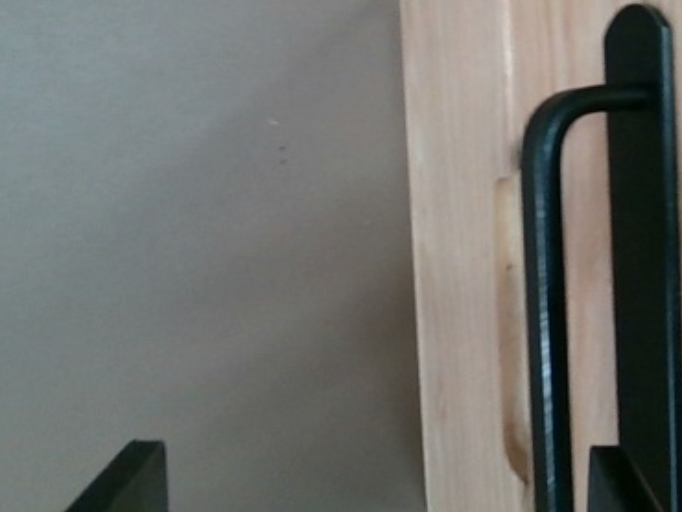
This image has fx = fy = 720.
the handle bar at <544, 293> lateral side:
Right
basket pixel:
Not visible
